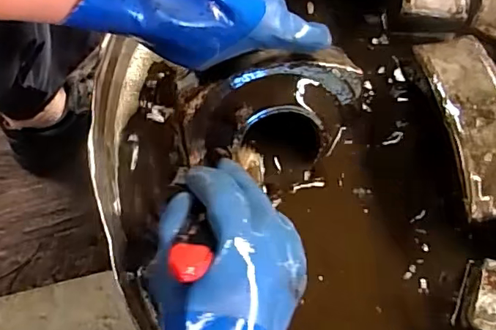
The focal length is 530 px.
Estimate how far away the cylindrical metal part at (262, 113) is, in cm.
46.6
